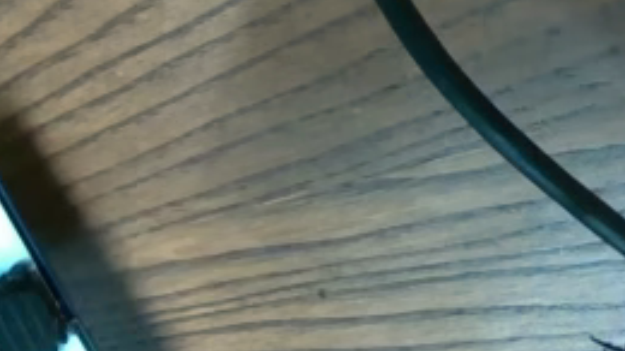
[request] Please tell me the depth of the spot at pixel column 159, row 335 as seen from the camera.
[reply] It's roughly 222 mm from the lens.
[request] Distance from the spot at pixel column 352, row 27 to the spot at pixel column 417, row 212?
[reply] ~44 mm
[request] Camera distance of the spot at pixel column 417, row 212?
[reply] That's 175 mm.
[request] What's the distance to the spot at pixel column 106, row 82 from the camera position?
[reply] Estimated at 185 mm.
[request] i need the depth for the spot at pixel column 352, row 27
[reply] 158 mm or so.
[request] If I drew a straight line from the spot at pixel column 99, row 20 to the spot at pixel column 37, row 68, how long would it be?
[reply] My estimate is 25 mm.
